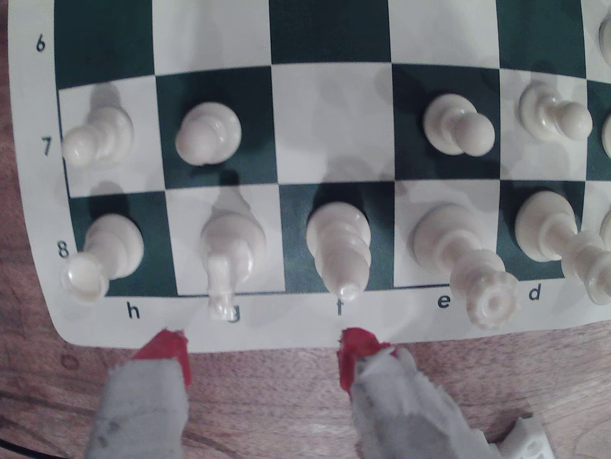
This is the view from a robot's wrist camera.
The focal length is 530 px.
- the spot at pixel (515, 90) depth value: 15.2 cm.
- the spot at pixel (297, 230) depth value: 16.7 cm.
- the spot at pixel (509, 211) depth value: 16.5 cm.
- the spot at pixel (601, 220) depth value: 16.6 cm.
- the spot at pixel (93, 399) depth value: 19.1 cm.
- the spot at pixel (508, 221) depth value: 16.6 cm.
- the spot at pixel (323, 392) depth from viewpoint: 18.7 cm.
